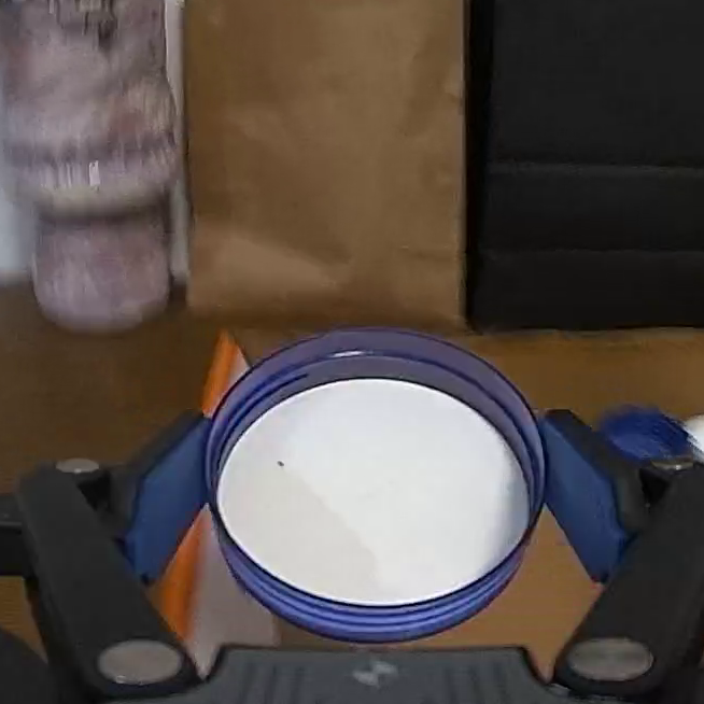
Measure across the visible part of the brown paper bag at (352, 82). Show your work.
Physical size ~ 20.7 cm
Endpoints: (186, 81), (463, 84)
Size in the image = sqrt((463 - 186)**2 + (84 - 81)**2) = 277 px
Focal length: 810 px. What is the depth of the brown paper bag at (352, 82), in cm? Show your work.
Depth = focal length * physical size / size in the image = 810 * 20.7 / 277 = 60.5 cm
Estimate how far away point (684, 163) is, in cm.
54.7
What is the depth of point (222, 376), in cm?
38.2
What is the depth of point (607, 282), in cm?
57.5
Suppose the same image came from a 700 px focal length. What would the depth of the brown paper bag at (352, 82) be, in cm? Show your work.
Depth = focal length * physical size / size in the image = 700 * 20.7 / 277 = 52.3 cm
